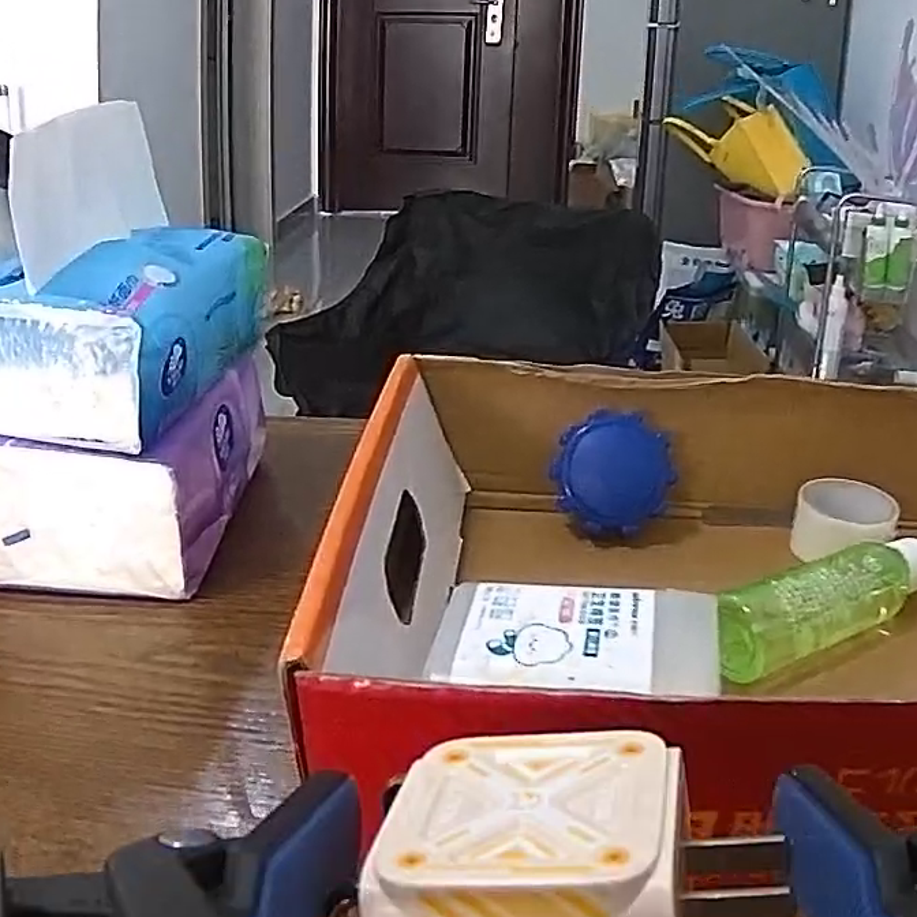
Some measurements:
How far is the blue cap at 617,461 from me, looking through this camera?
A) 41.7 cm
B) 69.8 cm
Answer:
A) 41.7 cm
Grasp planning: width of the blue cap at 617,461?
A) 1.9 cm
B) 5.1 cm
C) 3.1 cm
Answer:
B) 5.1 cm
